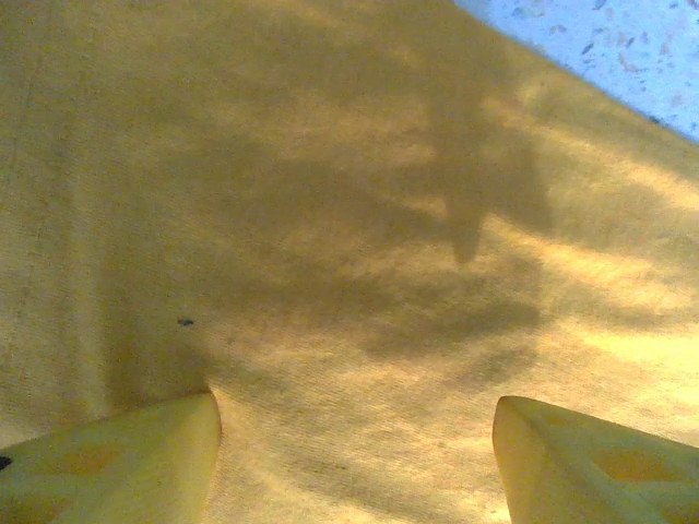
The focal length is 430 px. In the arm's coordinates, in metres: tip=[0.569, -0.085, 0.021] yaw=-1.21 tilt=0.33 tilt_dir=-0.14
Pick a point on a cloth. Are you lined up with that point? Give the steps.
Cloth: at (351, 217)
Going straight down, the gripper lands at: (351, 406)
Gap right in the image ≈ 0.000 m
Gap up in the image ≈ 0.044 m
Image right, in the arm's axes = (cos(yaw), sin(yaw)) = (cos(-1.21), sin(-1.21)) = (0.353, -0.936)
Image up, in the arm's axes = (-sin(yaw), cos(yaw)) = (0.936, 0.353)
Move = gap right × image right + gap up × image up = 0.000 × (0.353, -0.936) + 0.044 × (0.936, 0.353) = (0.041, 0.016) m
Target = tip + move = (0.569, -0.085) + (0.041, 0.016) = (0.610, -0.069) m
Length of the move = √(0.041² + 0.016²) = 0.044 m
Lined up (within 0.02 m)? 0.044 ≥ 0.02, so no
